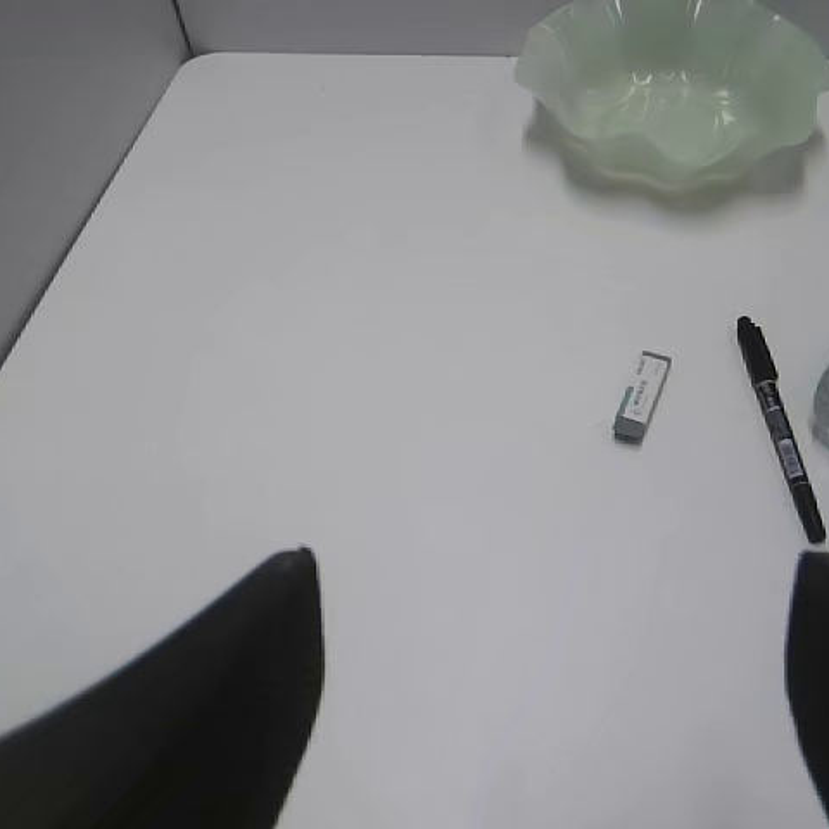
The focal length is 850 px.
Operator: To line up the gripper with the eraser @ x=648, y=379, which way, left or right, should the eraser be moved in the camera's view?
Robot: left
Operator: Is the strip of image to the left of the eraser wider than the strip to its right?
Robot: yes
